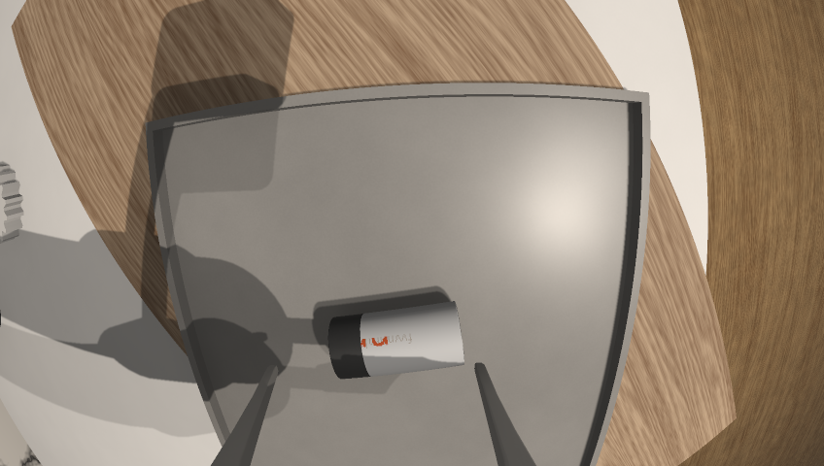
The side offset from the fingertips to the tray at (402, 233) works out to 12 millimetres to the right.
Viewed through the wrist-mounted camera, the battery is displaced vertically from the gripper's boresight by 13 millimetres up.
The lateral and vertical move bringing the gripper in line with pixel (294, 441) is 49 millimetres to the left and 72 millimetres down.
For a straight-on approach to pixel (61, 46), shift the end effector 185 millimetres to the left and 151 millimetres up.
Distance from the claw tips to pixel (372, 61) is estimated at 119 millimetres.
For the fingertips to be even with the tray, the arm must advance 30 millimetres.
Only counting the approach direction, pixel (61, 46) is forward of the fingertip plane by 61 millimetres.
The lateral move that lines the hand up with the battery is 9 millimetres to the right.
